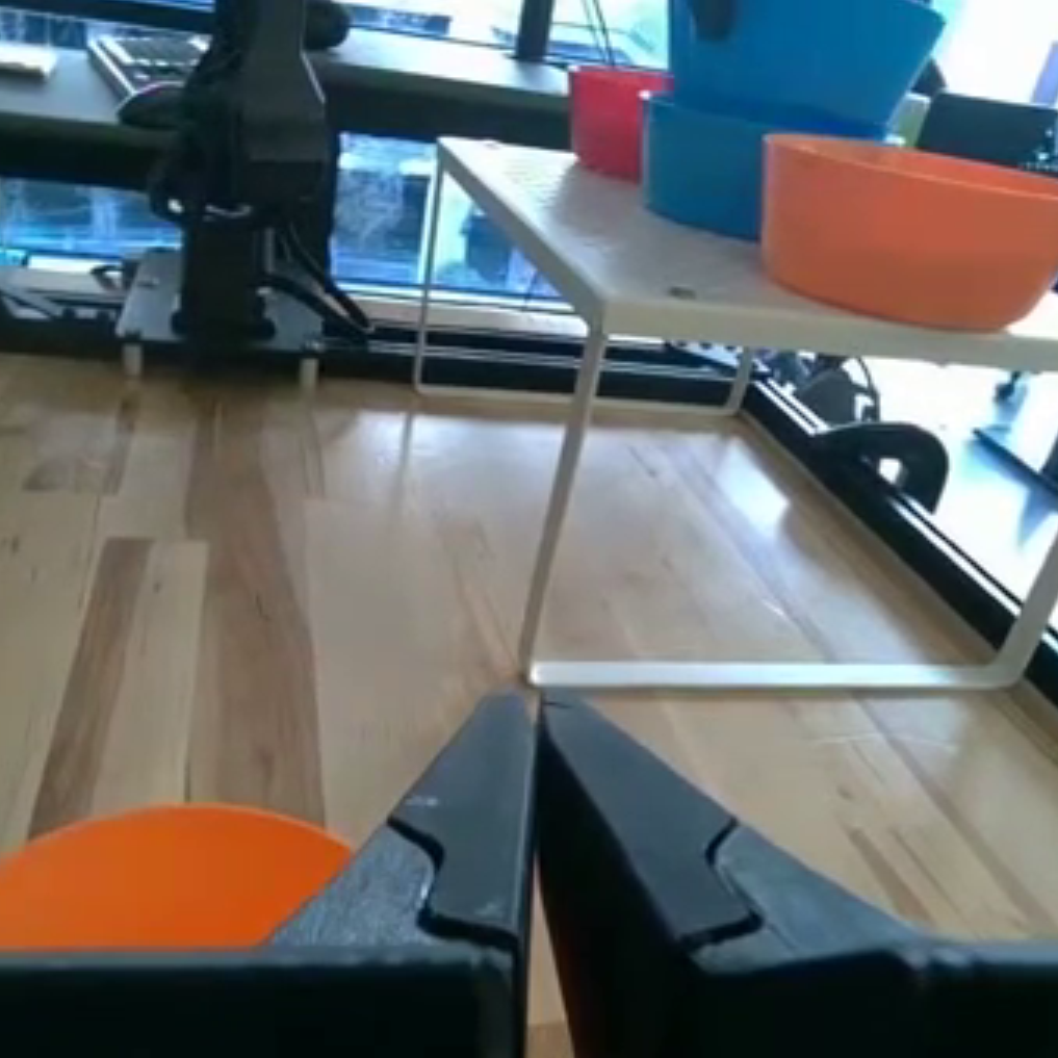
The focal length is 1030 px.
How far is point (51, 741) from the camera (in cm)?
33.6
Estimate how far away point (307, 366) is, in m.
0.64
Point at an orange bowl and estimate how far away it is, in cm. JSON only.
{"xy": [912, 235], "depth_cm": 33.4}
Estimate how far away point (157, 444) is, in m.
0.54
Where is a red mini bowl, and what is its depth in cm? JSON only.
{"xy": [607, 92], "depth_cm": 54.5}
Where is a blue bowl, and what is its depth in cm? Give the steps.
Location: (809, 54)
Opposite edges: (672, 62), (925, 62)
Span in pixels = 925 - 672 = 253 px
True span ≈ 10.4 cm
Distance from the camera = focal length × true span / span in pixels = 1030 × 10.4 / 253 = 42.3 cm
